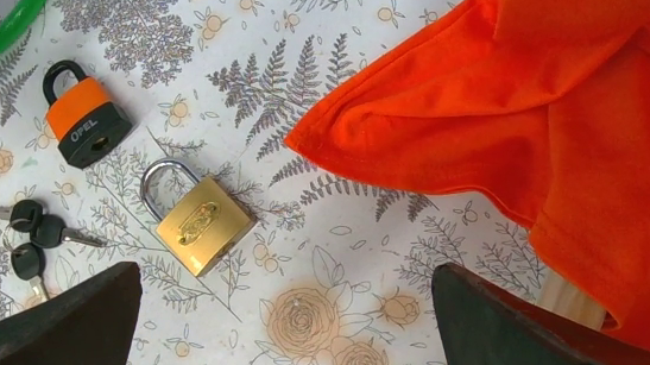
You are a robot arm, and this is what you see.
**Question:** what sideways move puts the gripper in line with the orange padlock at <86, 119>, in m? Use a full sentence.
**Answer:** I need to move sideways to line up with the orange padlock at <86, 119>, and the move is 0.125 meters left.

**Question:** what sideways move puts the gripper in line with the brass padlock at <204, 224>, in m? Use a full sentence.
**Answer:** I need to move sideways to line up with the brass padlock at <204, 224>, and the move is 0.048 meters left.

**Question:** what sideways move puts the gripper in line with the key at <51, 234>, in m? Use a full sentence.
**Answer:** I need to move sideways to line up with the key at <51, 234>, and the move is 0.155 meters left.

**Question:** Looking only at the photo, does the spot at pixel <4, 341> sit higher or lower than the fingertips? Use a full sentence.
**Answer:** The spot at pixel <4, 341> is lower in the photo.

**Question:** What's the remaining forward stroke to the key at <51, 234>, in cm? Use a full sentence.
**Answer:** Ignoring sideways offset, the key at <51, 234> is ahead of the fingertips along the gripper's axis by 12.2 centimeters.

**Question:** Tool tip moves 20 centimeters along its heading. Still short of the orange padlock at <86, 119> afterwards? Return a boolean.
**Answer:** false

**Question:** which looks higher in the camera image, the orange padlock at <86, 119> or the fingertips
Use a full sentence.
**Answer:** The orange padlock at <86, 119> is higher in the camera image.

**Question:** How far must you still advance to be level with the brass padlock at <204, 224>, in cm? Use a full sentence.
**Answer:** The brass padlock at <204, 224> lies ahead of the gripper tips, along the gripper axis, by 10.6 centimeters.

